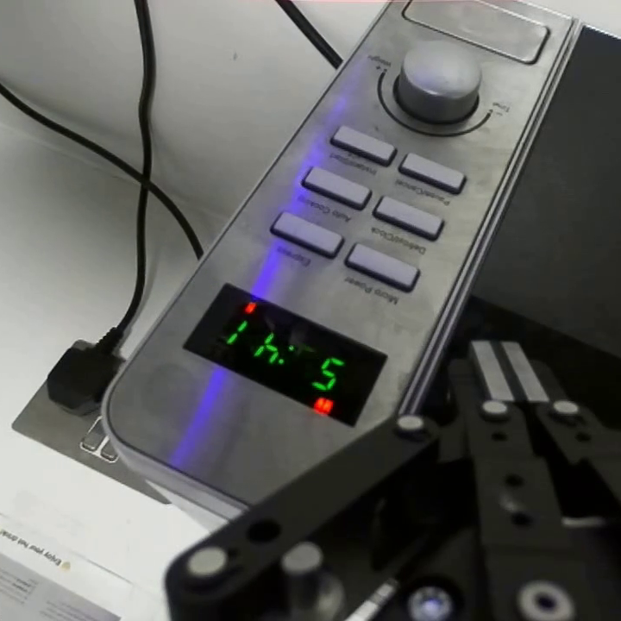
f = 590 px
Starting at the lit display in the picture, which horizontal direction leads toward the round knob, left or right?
Right.
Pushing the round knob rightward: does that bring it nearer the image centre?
No.
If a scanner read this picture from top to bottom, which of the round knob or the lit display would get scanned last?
The lit display.
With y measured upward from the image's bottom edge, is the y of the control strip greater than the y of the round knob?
No.
